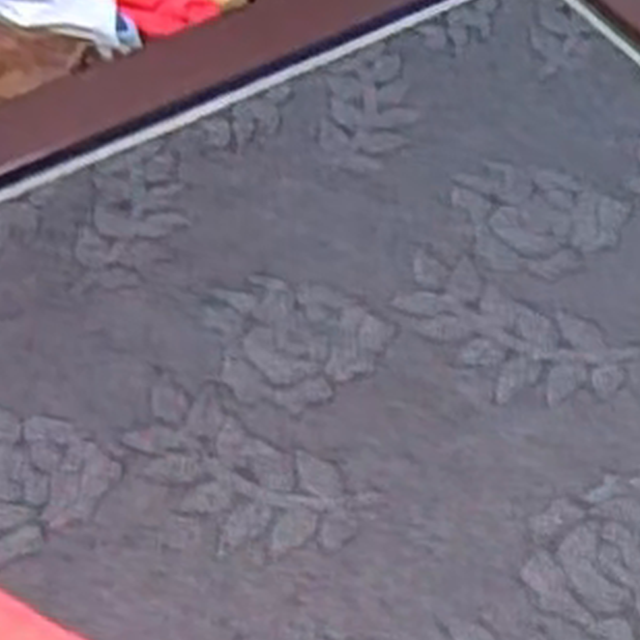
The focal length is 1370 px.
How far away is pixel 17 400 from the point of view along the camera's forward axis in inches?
30.31

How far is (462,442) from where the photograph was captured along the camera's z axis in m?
0.727

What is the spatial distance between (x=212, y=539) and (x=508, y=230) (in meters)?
0.262

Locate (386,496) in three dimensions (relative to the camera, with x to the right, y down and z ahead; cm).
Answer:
(3.4, 9.0, 70.7)

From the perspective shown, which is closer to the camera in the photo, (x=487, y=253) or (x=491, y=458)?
(x=491, y=458)

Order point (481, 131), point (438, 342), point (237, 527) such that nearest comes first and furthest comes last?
point (237, 527)
point (438, 342)
point (481, 131)

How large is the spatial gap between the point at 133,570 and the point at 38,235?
0.810 ft

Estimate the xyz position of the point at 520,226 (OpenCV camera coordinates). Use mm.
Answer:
(121, -56, 818)

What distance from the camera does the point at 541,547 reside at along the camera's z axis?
0.681m

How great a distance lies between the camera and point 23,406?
76.7cm

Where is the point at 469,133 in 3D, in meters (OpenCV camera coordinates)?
(0.095, -0.119, 0.864)

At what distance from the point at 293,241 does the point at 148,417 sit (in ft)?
0.480

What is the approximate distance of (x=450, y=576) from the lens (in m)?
0.675

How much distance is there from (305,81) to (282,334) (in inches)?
8.15

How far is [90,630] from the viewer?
2.211 ft

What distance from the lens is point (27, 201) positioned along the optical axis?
863 mm

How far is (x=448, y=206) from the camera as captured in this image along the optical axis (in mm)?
833

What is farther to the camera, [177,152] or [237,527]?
[177,152]

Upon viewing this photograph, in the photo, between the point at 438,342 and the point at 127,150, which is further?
the point at 127,150

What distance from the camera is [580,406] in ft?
2.408

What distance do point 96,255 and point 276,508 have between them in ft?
0.693

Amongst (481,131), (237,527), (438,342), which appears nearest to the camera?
(237,527)

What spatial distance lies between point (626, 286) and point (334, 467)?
205mm
